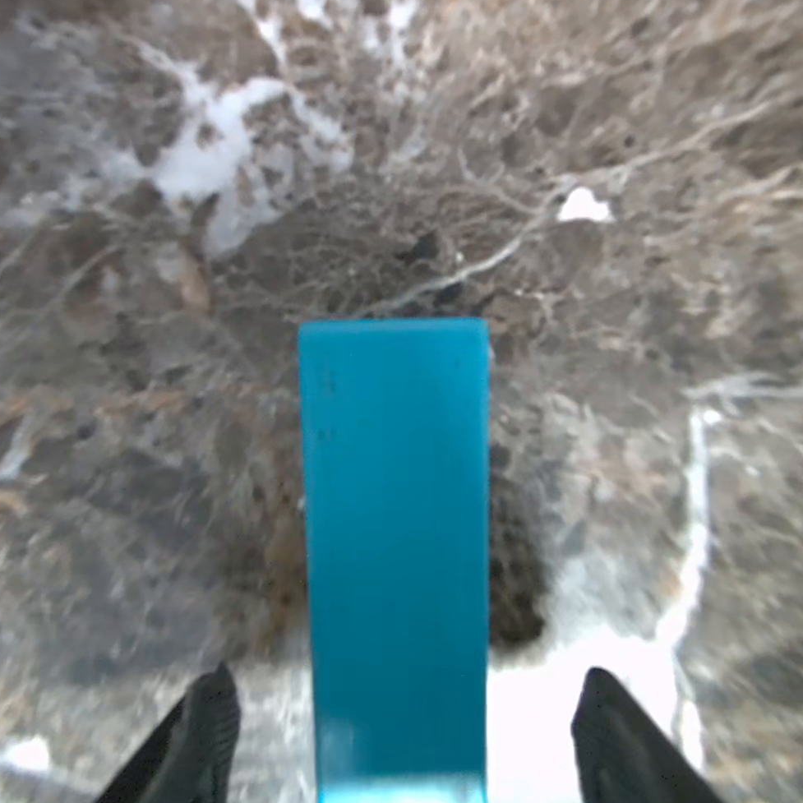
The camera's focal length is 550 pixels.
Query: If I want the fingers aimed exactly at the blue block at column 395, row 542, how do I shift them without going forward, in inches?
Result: 0.0 inches to the left, then 1.1 inches up.
